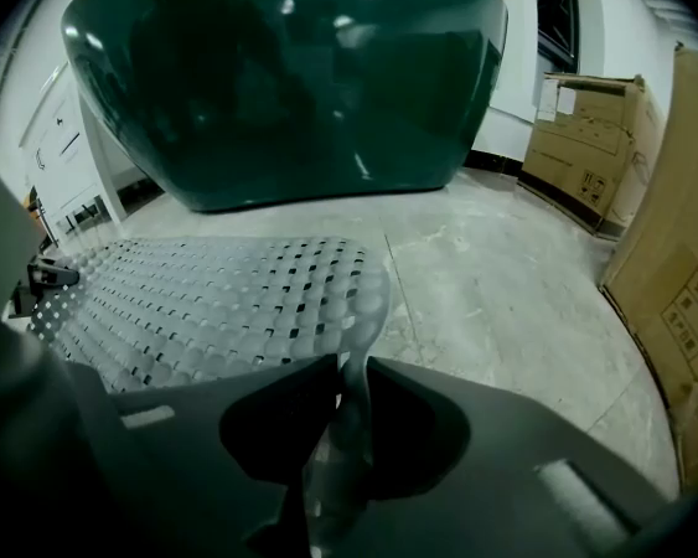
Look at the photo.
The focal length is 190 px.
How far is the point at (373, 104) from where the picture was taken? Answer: Looks like 23.9 cm.
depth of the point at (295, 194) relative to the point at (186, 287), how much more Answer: 16.8 cm.
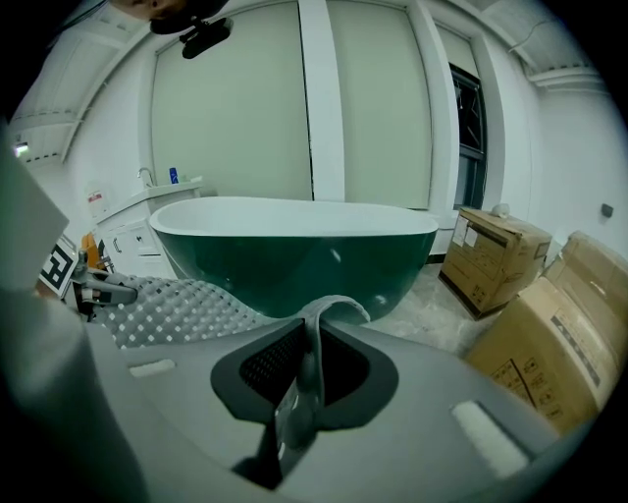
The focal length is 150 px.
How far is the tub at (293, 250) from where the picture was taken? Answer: Looks like 35.6 cm.
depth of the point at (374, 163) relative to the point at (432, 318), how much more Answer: 29.2 cm.
